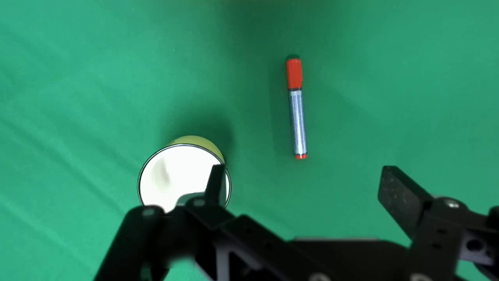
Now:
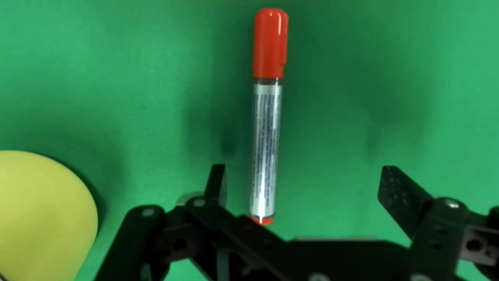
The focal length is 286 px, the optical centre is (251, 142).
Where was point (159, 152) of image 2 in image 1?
[248, 129]
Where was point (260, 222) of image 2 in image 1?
[301, 157]
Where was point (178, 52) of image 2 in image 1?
[253, 83]
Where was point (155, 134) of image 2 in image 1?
[246, 121]
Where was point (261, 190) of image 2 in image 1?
[299, 140]
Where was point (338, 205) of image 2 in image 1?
[339, 147]
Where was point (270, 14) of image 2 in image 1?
[292, 61]
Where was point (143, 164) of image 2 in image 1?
[242, 136]
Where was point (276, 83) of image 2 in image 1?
[299, 89]
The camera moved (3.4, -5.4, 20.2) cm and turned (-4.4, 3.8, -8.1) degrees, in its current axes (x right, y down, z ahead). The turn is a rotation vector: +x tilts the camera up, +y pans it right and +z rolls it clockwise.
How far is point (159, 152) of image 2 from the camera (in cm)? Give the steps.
Same point in image 1: (248, 129)
Lens distortion: small
Corrected for the turn = (248, 129) rotated by (4.4, -3.8, 8.1) degrees = (232, 105)
Shift in x = 232 - 159 = 73 px
Pixels from centre = 232 - 251 = -19 px
Depth = (focal length × move right - pixels from centre × move ahead) / shift = (286 × 3.4 - (-19) × 20.2) / 73 = (972.4 - (-383.8)) / 73 = 1356.2 / 73 = 18.6 cm
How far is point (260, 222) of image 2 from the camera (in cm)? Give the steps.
Same point in image 1: (301, 157)
Lens distortion: small
Corrected for the turn = (301, 157) rotated by (4.4, -3.8, 8.1) degrees = (281, 141)
Shift in y = 141 - 222 = -81 px
Pixels from centre = 141 - 142 = -1 px
Depth = (focal length × move down - pixels from centre × move ahead) / shift = (286 × (-5.4) - (-1) × 20.2) / (-81) = (-1544.4 - (-20.2)) / (-81) = -1524.2 / (-81) = 18.8 cm
